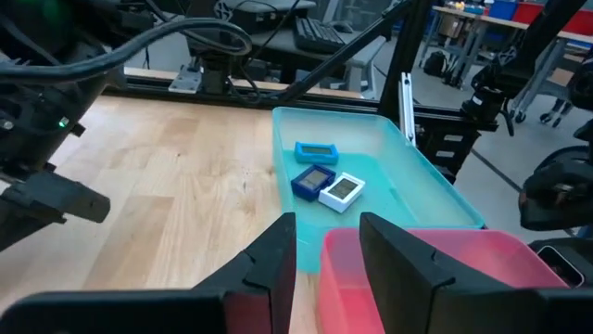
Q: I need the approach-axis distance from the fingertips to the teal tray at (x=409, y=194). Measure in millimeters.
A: 267
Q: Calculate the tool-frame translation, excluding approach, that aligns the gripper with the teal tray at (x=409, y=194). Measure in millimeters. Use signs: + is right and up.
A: (135, -110)
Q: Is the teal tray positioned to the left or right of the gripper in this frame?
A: right
